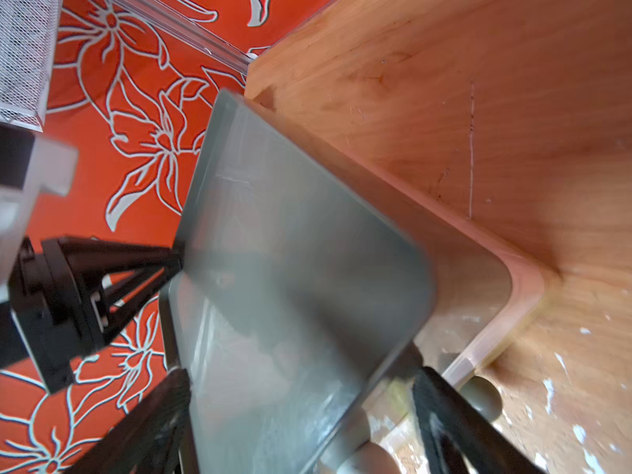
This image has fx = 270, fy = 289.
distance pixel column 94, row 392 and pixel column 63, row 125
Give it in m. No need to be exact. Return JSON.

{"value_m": 0.51}

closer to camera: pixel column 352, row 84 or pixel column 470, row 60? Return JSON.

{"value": "pixel column 470, row 60"}

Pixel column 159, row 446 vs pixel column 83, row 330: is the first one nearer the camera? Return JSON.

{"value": true}

